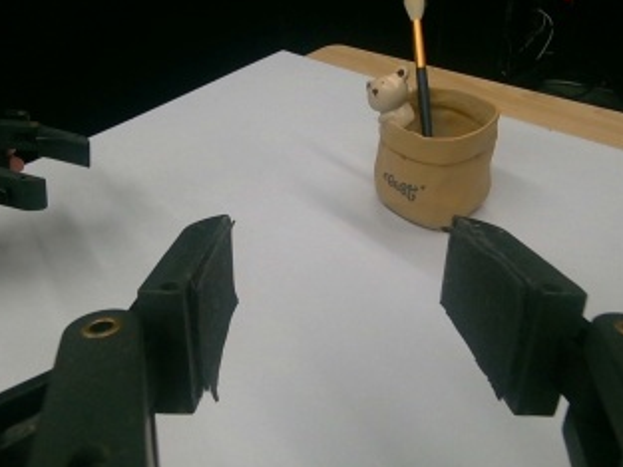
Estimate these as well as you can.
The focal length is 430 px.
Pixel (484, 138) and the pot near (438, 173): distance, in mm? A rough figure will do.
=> 35
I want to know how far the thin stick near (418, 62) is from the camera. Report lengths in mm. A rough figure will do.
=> 303
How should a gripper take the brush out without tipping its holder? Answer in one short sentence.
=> Grip the brush by its handle and lift it gently straight up.
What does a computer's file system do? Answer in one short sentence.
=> It organises how files are stored and found on a drive.
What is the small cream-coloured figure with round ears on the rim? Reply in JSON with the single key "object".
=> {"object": "bear figurine"}
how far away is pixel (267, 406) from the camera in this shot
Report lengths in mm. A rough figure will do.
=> 237
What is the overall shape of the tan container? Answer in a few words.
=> Round, like a small sack
